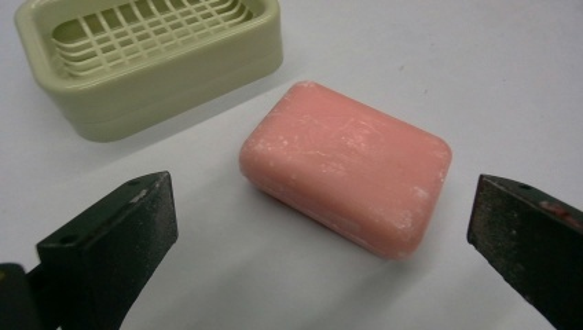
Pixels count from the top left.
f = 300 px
Operator: Which is further into the scene, the pink soap bar or the soap dish?
1: the pink soap bar
2: the soap dish
Robot: 2
Operator: Please tell me how long the pink soap bar is.
1: 27.9 in
2: 2.9 in
3: 13.1 in
4: 6.2 in
Robot: 2
Operator: Teleop here, how wide is the pink soap bar so I can set the jaws?
1: 2.1 in
2: 4.4 in
Robot: 1
Operator: Q: distance between the soap dish at (106, 43) and the pink soap bar at (348, 164)?
1: 1.8 in
2: 3.3 in
3: 5.9 in
Robot: 3
